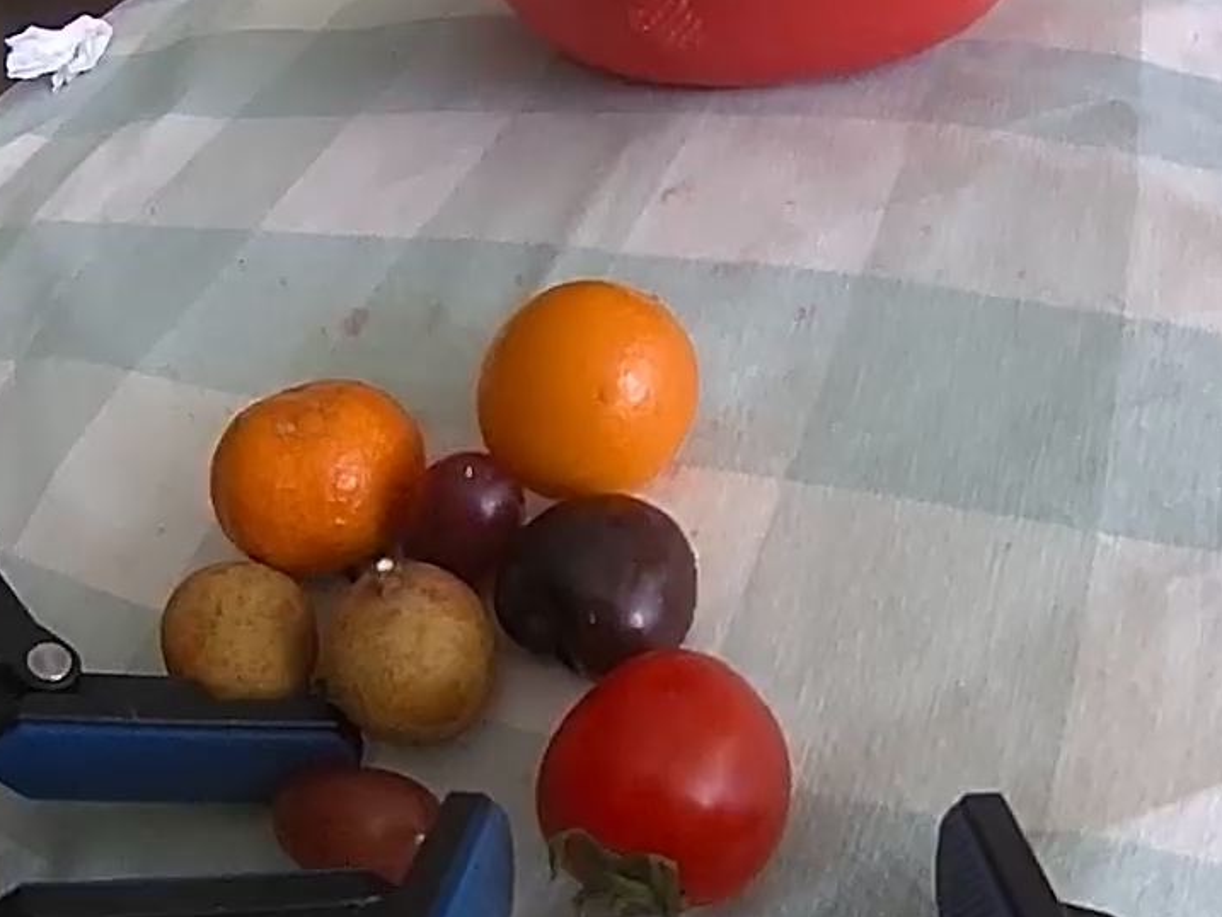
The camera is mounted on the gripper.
The red persimmon located at column 667, row 798 appears at a camera distance of 12.1 cm.
A gripper closing on the red persimmon located at column 667, row 798 needs an opening of about 3.2 cm.
